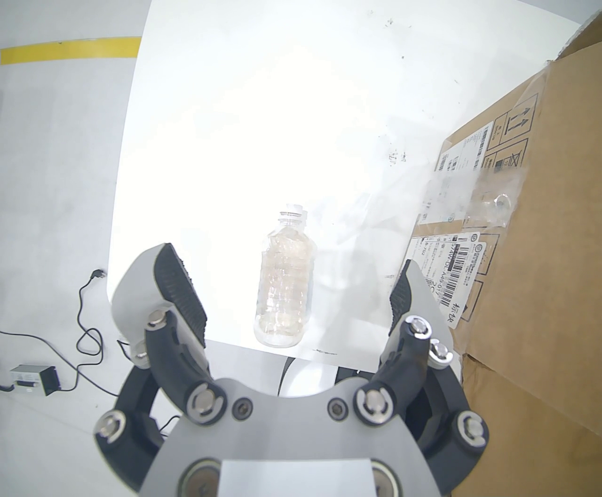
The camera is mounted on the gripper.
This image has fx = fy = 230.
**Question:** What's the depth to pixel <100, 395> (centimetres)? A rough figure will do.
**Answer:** 103cm

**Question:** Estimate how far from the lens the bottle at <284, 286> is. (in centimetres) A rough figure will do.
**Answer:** 25cm

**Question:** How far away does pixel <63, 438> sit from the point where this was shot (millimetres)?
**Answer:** 1074mm

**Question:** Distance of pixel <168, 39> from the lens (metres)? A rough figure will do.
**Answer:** 0.32m

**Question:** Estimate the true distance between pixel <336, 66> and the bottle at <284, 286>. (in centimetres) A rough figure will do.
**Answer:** 31cm

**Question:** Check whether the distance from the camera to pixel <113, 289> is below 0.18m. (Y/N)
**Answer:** N

